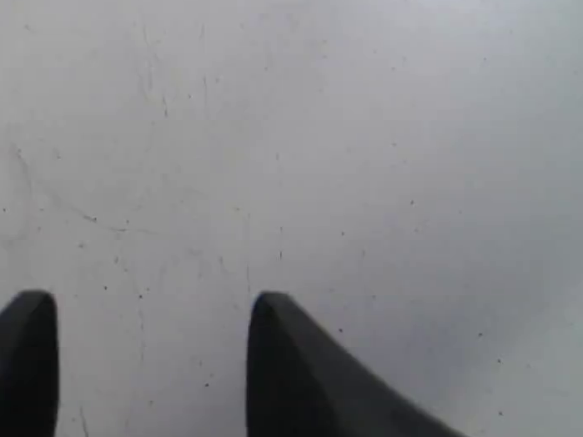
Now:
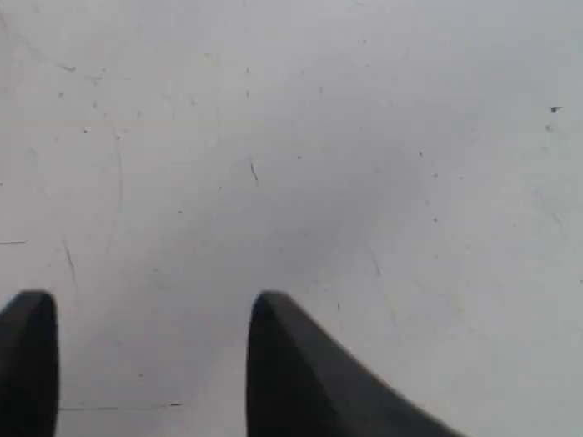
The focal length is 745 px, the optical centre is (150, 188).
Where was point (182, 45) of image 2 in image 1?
[210, 199]
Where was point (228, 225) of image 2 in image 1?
hidden
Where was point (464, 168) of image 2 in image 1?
[529, 351]
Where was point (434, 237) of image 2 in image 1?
[498, 431]
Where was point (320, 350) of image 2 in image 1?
on the gripper
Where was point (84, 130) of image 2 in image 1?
[104, 286]
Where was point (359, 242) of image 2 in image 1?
hidden
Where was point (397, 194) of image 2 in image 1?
[452, 378]
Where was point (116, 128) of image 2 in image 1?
[138, 285]
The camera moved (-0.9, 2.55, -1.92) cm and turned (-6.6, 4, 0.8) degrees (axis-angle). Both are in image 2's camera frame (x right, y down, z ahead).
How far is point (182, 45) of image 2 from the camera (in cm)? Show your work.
Same point in image 1: (210, 199)
Lens distortion: small
Corrected for the turn = (210, 199) rotated by (6.6, -4, -0.8) degrees = (158, 113)
Parallax in y = 113 - 45 = 68 px
Pixels from centre = 113 - 188 = -75 px
Depth = (focal length * move down - pixels from centre * move ahead) / parallax = (745 * 2.55 - (-75) * (-1.92)) / 68 = (1899.75 - 144) / 68 = 1755.75 / 68 = 25.8 cm
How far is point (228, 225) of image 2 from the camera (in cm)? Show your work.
Same point in image 1: hidden, so can't triangulate
Depth by eye: about 25.9 cm
